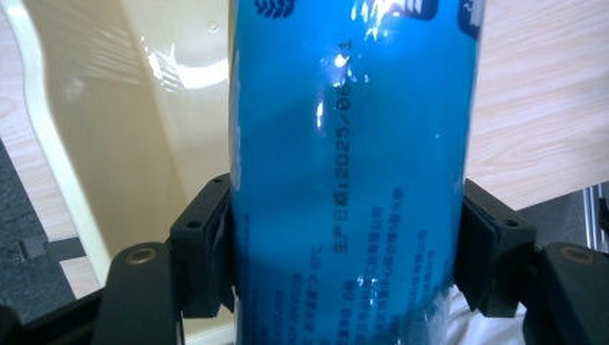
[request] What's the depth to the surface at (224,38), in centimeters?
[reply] 28.2 centimeters.
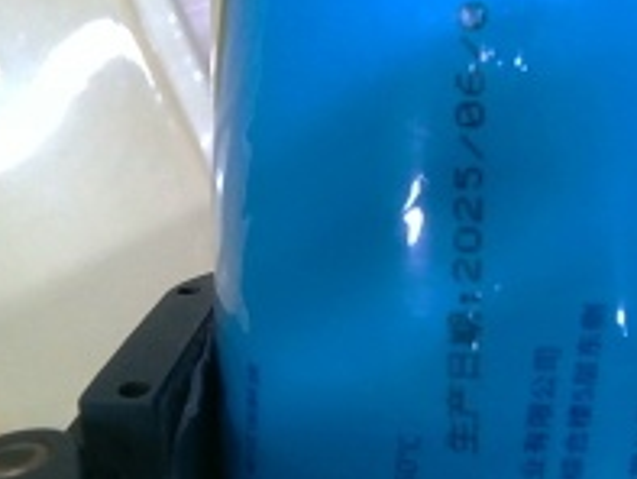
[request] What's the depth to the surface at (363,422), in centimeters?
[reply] 6.3 centimeters.
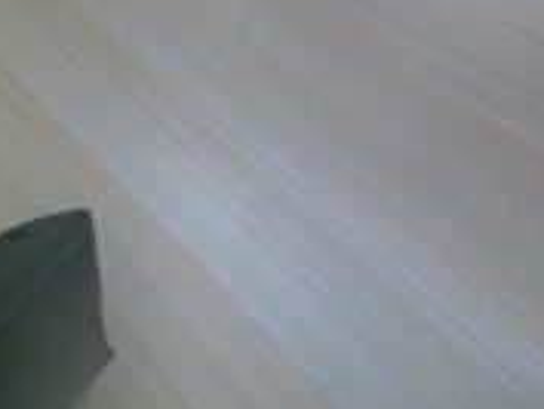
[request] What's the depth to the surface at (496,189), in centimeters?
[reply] 15.7 centimeters.
